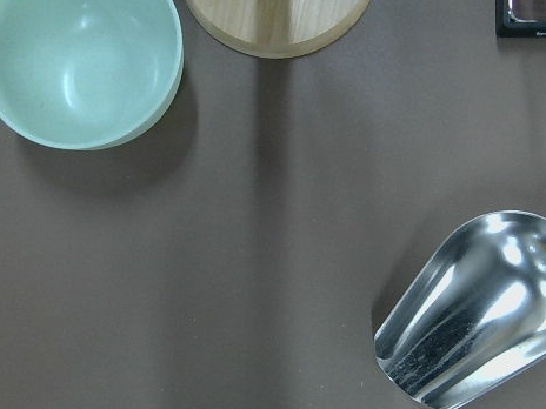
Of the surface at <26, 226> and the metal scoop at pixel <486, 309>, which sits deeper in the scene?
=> surface at <26, 226>
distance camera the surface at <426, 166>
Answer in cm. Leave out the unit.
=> 38.7
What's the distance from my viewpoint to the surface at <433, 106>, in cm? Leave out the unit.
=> 39.2
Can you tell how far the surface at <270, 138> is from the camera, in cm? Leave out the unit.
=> 40.1
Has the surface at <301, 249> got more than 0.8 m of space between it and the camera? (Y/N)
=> N
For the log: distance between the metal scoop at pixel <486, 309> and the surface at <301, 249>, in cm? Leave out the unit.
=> 13.2
